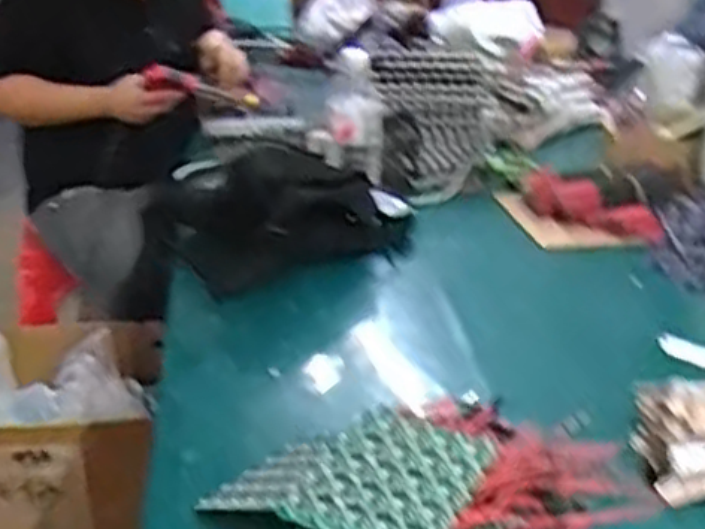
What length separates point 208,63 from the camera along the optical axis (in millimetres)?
2036

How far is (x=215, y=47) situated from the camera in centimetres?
210.4

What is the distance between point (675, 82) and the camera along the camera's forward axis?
2.000 m

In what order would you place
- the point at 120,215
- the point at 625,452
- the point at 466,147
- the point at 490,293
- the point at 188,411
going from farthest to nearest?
1. the point at 120,215
2. the point at 466,147
3. the point at 490,293
4. the point at 188,411
5. the point at 625,452

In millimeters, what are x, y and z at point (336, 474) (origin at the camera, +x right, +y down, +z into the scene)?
(-11, 142, 677)

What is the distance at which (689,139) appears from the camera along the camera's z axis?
1.547 m

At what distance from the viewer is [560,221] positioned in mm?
1416

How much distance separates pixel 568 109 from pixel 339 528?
1.495 meters

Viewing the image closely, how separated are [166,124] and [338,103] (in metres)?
0.818

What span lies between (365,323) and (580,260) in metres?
0.360

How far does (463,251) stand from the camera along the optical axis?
1.327 metres

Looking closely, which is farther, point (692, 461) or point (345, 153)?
point (345, 153)

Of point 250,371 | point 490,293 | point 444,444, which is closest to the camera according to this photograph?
point 444,444

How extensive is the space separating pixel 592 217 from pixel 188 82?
2.767ft

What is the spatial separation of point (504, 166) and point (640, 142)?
24.1 cm

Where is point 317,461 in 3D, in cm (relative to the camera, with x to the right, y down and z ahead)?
(-2.4, 13.7, 69.4)

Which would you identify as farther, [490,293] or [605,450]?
[490,293]

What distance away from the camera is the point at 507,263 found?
1292 mm

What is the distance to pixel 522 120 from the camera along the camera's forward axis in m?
1.909

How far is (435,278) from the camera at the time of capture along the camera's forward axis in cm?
123.1

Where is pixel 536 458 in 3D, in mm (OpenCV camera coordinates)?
(136, 143, 735)

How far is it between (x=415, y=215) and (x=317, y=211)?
255 mm
